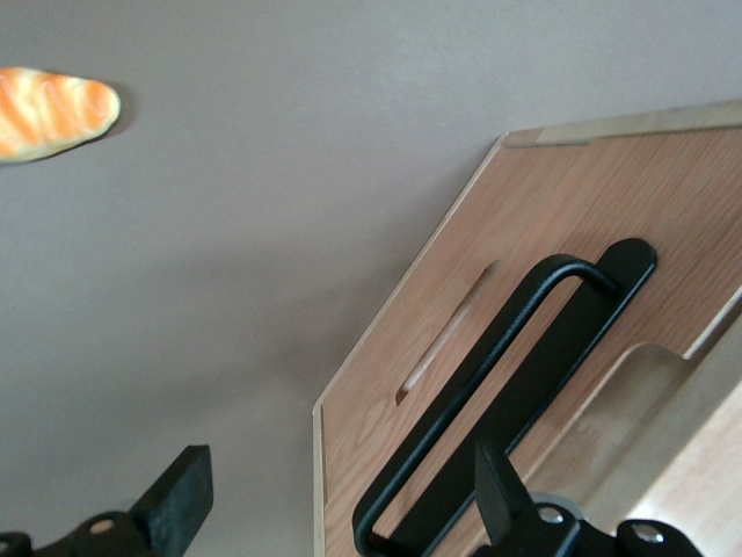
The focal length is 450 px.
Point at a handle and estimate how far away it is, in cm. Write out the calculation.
Location: (622, 269)
Edge pixels: (460, 364), (533, 421)
Size in pixels = √((533 − 460)² + (421 − 364)²) = 93 px
Real size ≈ 3.8 cm
Distance from the camera = focal length × real size ÷ size in pixels = 450 × 3.8 ÷ 93 = 18.4 cm
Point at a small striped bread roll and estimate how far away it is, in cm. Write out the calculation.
Location: (52, 113)
Edge pixels: (60, 76), (60, 150)
Size in pixels = 150 − 76 = 74 px
Real size ≈ 5.5 cm
Distance from the camera = focal length × real size ÷ size in pixels = 450 × 5.5 ÷ 74 = 33.4 cm
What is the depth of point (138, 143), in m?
0.378
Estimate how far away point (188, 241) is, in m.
0.406
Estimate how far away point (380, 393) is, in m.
0.344
